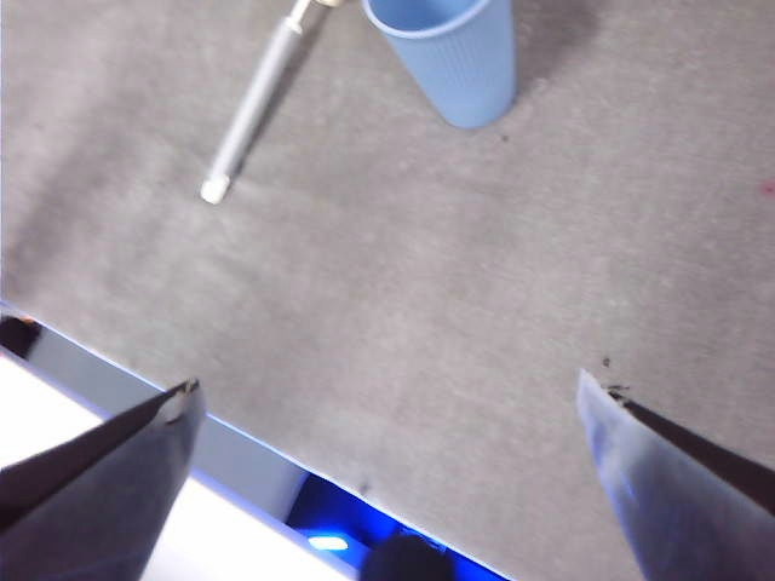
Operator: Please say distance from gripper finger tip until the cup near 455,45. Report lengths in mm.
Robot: 230 mm.
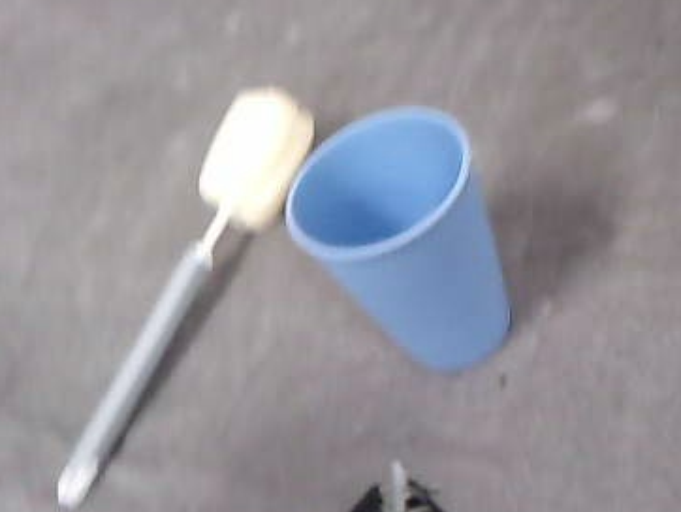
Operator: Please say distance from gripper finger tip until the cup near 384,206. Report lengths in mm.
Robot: 278 mm.
